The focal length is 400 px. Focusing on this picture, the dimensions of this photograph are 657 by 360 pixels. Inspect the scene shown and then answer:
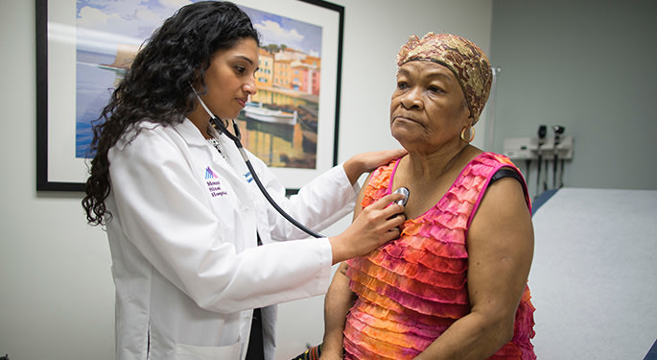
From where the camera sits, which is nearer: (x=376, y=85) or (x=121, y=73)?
(x=121, y=73)

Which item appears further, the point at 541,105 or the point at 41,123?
the point at 541,105

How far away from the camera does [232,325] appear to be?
1008 millimetres

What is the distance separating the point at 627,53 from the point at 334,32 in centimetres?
153

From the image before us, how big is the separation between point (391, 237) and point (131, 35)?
1.36 metres

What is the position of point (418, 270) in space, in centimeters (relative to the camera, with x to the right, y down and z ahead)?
(20, 20, 88)

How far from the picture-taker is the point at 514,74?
2.55m

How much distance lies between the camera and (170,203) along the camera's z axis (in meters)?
0.88

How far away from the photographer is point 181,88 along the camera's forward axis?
39.8 inches

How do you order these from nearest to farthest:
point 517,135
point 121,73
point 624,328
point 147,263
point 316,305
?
point 147,263 → point 624,328 → point 121,73 → point 316,305 → point 517,135

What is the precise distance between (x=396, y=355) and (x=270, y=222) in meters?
0.65

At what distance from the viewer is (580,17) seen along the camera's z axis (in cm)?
224

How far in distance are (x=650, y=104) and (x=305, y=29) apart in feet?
5.83

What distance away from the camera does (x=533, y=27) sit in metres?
2.45

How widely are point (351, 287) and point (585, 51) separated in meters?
2.06

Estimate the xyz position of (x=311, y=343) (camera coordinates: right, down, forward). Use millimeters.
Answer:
(-90, 847, 2080)

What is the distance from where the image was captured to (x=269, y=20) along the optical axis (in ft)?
6.26

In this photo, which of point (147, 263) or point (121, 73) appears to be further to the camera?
point (121, 73)

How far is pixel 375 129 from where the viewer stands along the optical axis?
7.48 feet

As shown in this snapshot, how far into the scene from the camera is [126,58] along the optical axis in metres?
1.61

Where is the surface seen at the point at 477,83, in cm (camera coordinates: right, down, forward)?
(33, -21, 88)

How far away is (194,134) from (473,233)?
73 cm

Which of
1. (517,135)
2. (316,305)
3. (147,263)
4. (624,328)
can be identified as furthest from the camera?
(517,135)
